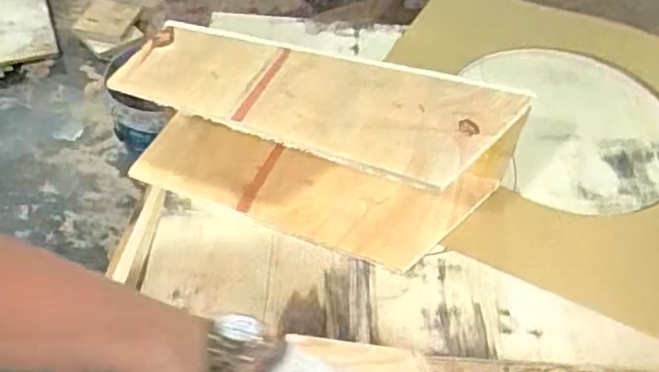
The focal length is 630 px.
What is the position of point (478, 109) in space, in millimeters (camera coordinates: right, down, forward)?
(142, -73, 603)

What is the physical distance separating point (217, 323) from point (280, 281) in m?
0.239

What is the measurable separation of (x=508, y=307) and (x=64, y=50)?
188.7 cm

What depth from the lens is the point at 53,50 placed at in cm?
203.8

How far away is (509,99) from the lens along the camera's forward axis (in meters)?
0.612

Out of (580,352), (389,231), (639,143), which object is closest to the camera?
(580,352)

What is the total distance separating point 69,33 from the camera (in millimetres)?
2071

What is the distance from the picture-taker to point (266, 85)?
621 millimetres

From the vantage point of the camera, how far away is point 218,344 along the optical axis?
15.06 inches

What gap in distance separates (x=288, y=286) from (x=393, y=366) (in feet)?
0.504

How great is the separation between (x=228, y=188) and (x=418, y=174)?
25.4 cm

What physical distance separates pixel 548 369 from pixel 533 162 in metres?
0.248

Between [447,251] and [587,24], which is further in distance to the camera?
[587,24]

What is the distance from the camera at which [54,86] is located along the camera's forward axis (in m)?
1.956

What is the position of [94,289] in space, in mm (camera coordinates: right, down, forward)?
(-148, 65, 392)

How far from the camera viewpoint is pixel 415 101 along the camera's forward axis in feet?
1.992

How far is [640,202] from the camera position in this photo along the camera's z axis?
0.713 metres

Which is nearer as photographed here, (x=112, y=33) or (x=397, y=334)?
(x=397, y=334)

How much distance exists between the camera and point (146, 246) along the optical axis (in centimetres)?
67.1

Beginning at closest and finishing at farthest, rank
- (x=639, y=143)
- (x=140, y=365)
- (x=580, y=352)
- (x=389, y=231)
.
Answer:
(x=140, y=365) → (x=580, y=352) → (x=389, y=231) → (x=639, y=143)

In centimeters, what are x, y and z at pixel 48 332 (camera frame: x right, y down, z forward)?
(-16.8, 8.7, 37.4)

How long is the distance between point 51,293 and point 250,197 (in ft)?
1.055

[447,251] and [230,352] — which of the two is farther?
[447,251]
